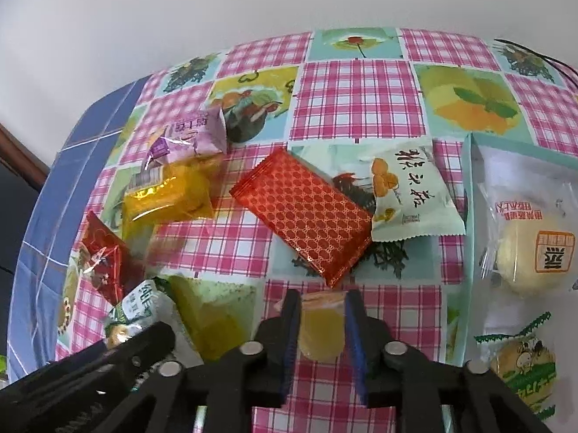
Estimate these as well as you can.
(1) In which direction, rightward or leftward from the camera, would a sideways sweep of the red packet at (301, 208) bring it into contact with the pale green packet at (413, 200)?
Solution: rightward
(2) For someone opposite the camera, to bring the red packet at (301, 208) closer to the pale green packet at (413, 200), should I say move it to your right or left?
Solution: left
